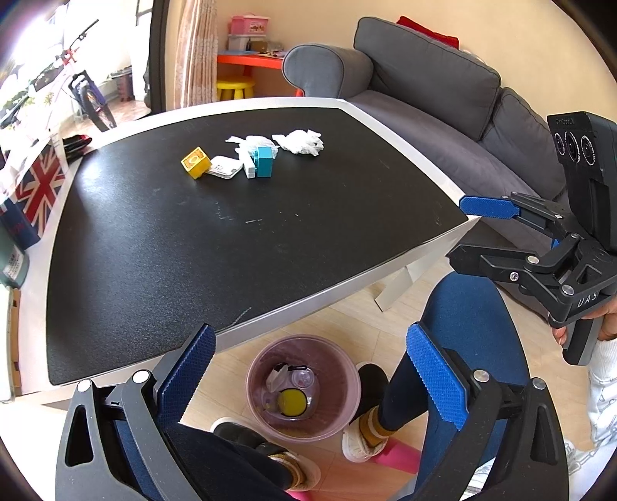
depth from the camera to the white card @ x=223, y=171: 282 millimeters
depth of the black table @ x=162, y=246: 210 millimeters
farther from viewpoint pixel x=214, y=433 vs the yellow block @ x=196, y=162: Pixel x=214, y=433
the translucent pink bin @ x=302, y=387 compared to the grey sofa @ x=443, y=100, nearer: The translucent pink bin
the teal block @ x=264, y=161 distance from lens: 281 millimeters
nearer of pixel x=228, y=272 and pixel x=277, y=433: Pixel x=228, y=272
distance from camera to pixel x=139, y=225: 218 millimeters
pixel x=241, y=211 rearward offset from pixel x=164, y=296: 76 millimeters
